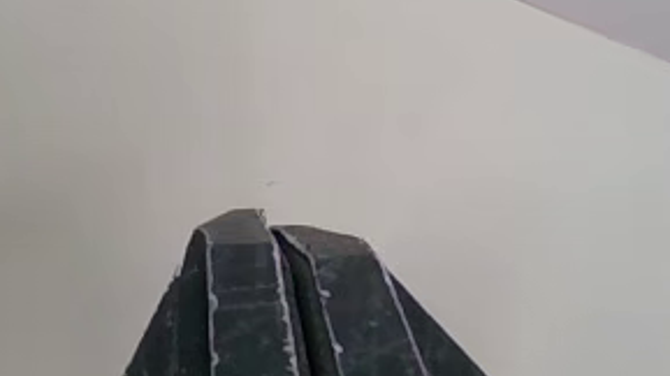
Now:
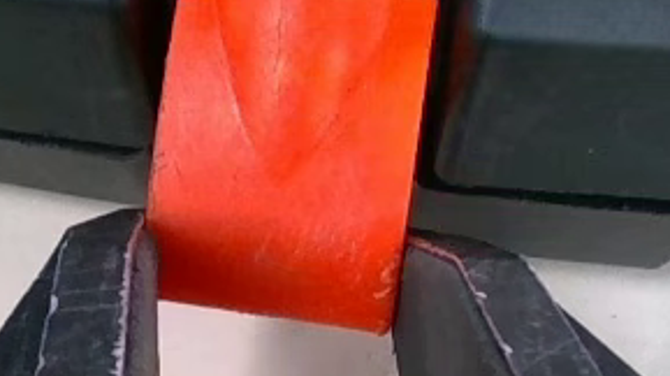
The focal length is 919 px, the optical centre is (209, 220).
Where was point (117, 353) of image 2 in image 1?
on the gripper
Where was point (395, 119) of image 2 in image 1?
out of view
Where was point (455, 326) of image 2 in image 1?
on the gripper
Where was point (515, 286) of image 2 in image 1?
on the gripper
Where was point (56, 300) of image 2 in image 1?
on the gripper
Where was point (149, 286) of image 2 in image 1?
on the gripper
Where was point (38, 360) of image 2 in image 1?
on the gripper
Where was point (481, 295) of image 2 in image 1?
on the gripper
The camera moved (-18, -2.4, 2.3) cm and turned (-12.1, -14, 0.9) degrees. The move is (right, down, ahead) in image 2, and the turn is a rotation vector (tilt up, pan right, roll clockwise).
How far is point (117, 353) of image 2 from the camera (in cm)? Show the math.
Match in image 1: it moves with the camera, so can't triangulate
Depth ≈ 7.1 cm
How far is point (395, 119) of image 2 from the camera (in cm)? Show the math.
Match in image 1: out of view, so can't triangulate
Depth ≈ 9.4 cm
